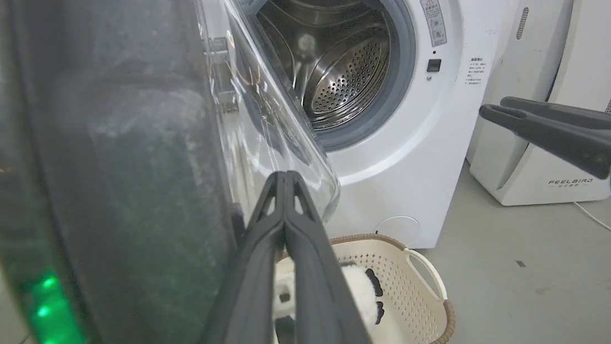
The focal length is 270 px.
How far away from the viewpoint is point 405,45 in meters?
0.465

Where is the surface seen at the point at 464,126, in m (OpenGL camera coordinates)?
(0.305, 0.088, -0.531)

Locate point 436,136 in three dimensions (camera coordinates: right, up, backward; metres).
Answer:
(0.255, 0.068, -0.540)

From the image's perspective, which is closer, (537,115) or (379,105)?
(537,115)

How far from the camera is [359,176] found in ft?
1.934

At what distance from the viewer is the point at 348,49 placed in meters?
0.809

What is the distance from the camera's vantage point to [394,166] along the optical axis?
22.60 inches

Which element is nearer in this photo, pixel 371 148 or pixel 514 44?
pixel 371 148

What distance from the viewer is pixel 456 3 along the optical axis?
0.422m

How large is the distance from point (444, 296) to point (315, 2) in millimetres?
735

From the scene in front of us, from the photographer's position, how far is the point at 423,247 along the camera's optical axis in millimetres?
711

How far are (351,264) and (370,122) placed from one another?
30.5cm

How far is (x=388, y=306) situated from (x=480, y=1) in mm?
588

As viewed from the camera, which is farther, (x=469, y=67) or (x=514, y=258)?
(x=514, y=258)

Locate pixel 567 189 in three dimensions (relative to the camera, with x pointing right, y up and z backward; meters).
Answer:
(0.803, -0.053, -0.840)

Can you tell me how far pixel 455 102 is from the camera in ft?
1.655

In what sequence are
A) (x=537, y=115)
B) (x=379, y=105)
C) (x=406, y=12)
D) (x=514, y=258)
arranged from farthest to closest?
(x=514, y=258) > (x=379, y=105) > (x=406, y=12) > (x=537, y=115)

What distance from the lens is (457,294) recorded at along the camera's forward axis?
635 millimetres

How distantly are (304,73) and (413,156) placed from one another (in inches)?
17.68

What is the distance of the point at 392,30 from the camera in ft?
1.519

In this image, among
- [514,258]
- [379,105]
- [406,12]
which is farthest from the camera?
[514,258]

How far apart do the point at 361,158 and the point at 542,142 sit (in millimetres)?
371

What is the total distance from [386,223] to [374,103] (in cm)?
28.5
